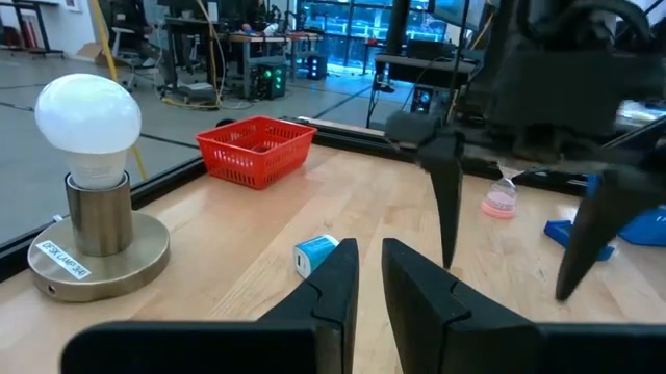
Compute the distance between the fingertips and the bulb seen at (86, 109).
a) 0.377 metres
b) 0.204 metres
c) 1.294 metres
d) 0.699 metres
b
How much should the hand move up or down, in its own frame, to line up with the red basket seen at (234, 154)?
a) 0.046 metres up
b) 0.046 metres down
b
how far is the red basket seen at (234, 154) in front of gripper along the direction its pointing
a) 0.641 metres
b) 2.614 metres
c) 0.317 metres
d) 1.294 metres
c
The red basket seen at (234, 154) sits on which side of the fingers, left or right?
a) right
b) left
b
